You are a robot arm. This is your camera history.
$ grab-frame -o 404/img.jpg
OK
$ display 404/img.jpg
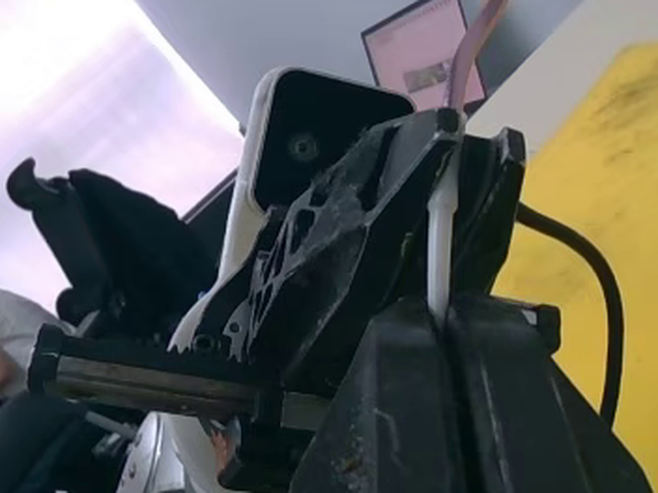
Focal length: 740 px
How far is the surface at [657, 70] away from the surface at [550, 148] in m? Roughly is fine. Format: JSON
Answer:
{"answer_m": 0.10}
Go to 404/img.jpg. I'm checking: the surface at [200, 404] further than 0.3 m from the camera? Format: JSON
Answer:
{"answer": false}
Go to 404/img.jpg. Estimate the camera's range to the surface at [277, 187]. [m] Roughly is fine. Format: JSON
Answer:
{"answer_m": 0.20}
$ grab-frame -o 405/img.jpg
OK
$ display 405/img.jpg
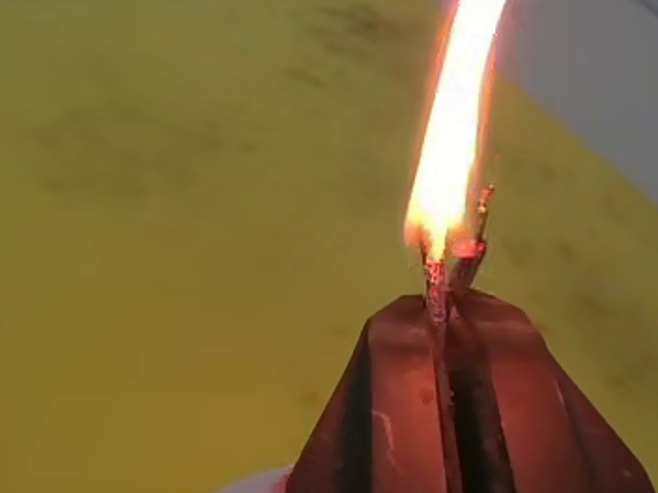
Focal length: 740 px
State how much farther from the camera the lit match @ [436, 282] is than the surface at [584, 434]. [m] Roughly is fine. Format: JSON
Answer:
{"answer_m": 0.03}
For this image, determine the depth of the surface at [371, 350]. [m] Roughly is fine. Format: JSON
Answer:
{"answer_m": 0.08}
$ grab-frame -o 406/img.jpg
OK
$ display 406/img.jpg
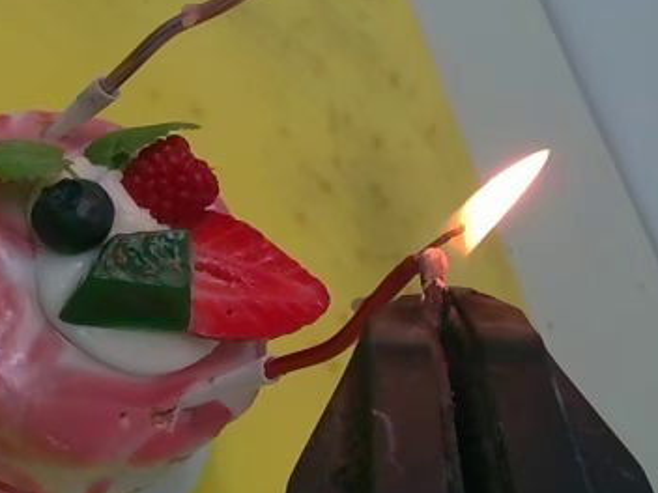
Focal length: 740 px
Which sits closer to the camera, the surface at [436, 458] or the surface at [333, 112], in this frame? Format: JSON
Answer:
{"answer": "surface at [436, 458]"}
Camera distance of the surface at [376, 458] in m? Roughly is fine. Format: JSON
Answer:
{"answer_m": 0.06}
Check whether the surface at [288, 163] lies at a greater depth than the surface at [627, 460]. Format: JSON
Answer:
{"answer": true}
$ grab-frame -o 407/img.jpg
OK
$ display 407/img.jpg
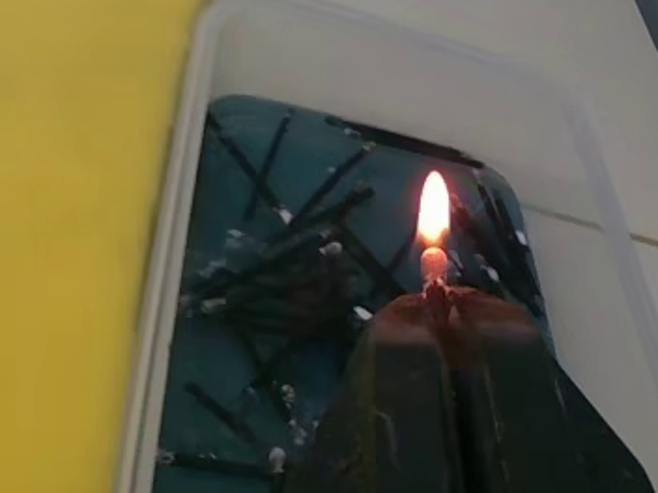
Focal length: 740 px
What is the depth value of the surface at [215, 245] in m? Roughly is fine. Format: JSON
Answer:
{"answer_m": 0.24}
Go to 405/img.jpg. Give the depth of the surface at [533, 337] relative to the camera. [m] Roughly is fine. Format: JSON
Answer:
{"answer_m": 0.08}
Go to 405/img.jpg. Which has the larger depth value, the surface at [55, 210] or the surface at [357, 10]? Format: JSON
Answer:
{"answer": "surface at [357, 10]"}
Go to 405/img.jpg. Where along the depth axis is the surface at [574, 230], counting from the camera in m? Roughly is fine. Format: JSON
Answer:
{"answer_m": 0.34}
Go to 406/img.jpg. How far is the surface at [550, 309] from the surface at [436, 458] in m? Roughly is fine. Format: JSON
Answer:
{"answer_m": 0.40}
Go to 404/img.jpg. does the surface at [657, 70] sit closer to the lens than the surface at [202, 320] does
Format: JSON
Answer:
{"answer": false}
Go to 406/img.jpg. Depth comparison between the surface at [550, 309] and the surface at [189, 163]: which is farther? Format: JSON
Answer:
{"answer": "surface at [550, 309]"}
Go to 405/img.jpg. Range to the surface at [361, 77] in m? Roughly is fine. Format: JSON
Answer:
{"answer_m": 0.40}
